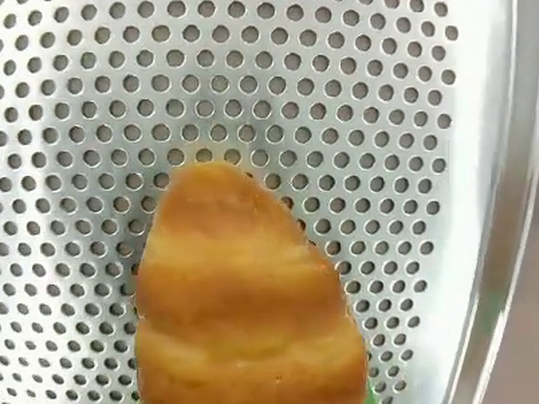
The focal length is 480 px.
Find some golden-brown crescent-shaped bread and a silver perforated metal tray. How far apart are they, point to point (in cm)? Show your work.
Golden-brown crescent-shaped bread: pixel (250, 348), depth ≈ 9.5 cm
Silver perforated metal tray: pixel (23, 77), depth ≈ 12.1 cm
Gap in the image plane ≈ 9.6 cm
Depth gap = 12.1 − 9.5 = 2.6 cm
Distance = √(gap in the image plane² + depth gap²) = √(9.6² + 2.6²) = 9.9 cm
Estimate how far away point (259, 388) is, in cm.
9.5
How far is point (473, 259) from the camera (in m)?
0.16
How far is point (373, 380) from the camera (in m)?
0.17
